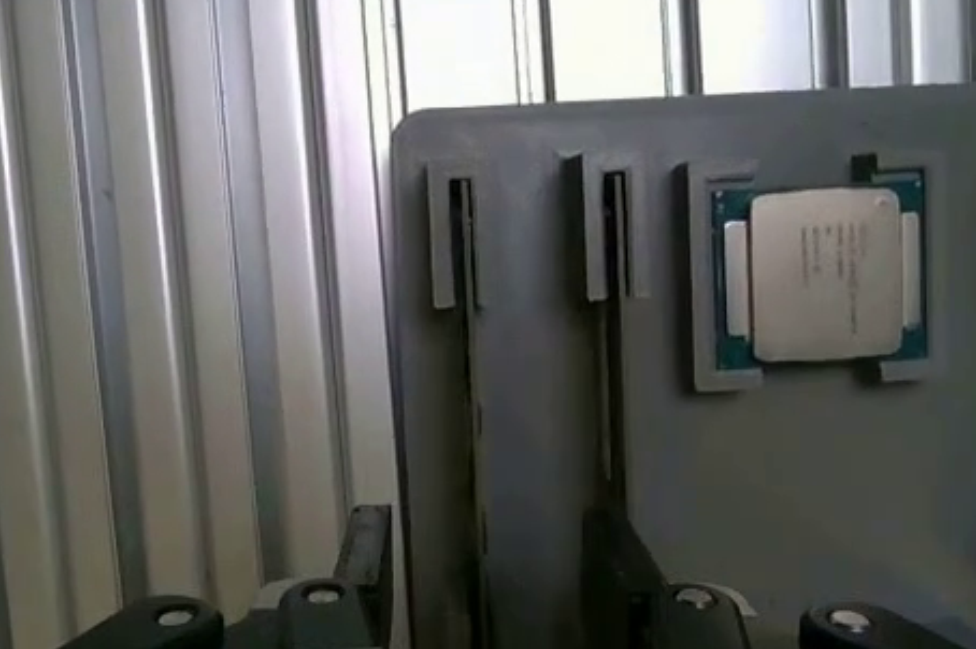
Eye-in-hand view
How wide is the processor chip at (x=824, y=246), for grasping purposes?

Approximately 0.038 m.

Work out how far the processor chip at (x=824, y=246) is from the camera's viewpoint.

The processor chip at (x=824, y=246) sits about 0.206 m away.

